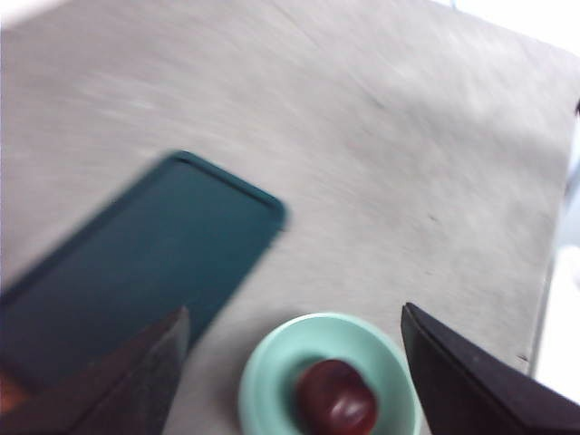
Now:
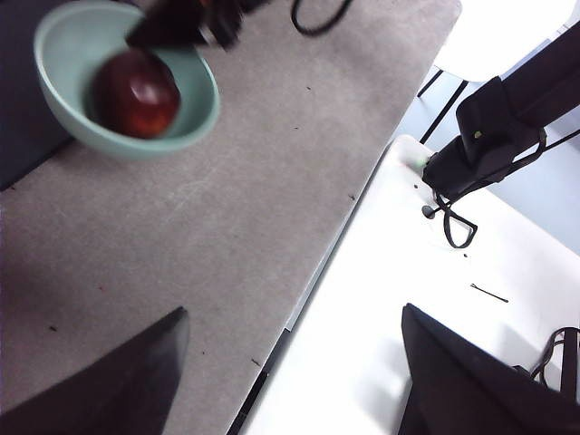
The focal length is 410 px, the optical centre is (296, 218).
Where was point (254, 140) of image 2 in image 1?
[381, 301]
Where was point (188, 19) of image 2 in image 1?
moved
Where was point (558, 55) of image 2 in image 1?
out of view
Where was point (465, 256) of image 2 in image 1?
out of view
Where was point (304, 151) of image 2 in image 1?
[445, 303]
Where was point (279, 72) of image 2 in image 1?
[394, 208]
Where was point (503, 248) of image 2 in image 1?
out of view
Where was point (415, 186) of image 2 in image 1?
out of view
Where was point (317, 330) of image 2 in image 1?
out of view
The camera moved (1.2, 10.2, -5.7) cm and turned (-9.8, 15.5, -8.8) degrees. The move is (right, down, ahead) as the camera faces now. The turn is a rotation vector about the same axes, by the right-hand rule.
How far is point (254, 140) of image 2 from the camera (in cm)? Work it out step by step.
Same point in image 1: (381, 301)
Lens distortion: small
With the camera's turn undone = (381, 301) rotated by (9.8, -15.5, 8.8) degrees = (261, 232)
Shift in y = 232 − 140 = 92 px
Pixels from centre = 232 − 218 = 14 px
Depth = (focal length × move down − pixels from centre × move ahead) / shift = (410 × 10.2 − 14 × (-5.7)) / 92 = (4182 − (-79.8)) / 92 = 4261.8 / 92 = 46.3 cm
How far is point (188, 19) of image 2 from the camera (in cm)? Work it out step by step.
Same point in image 1: it moved, so can't triangulate
Depth by eye ≈ 31.3 cm
